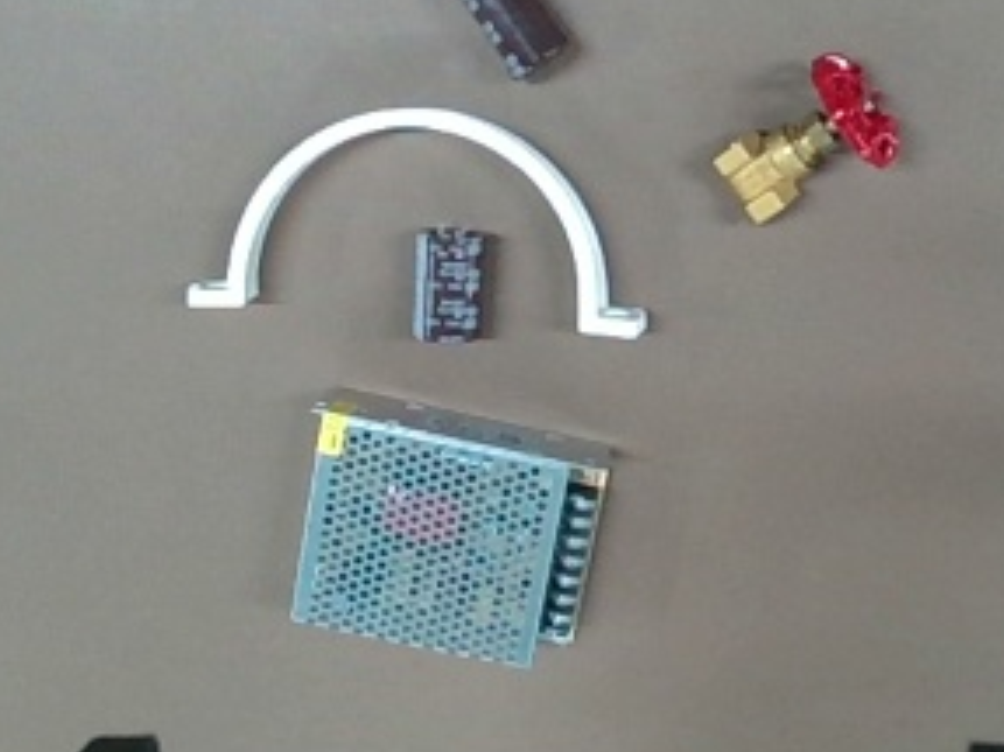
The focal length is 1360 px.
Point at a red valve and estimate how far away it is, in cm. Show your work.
Pixel: (865, 131)
Endpoints: (819, 57), (889, 161)
Size in the image = √((889 - 819)² + (161 - 57)²) = 125 px
Physical size ≈ 5.1 cm
Depth = focal length × physical size / size in the image = 1360 × 5.1 / 125 = 55.5 cm
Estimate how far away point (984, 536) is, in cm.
61.8
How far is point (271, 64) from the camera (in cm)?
59.2
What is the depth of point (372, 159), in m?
0.60
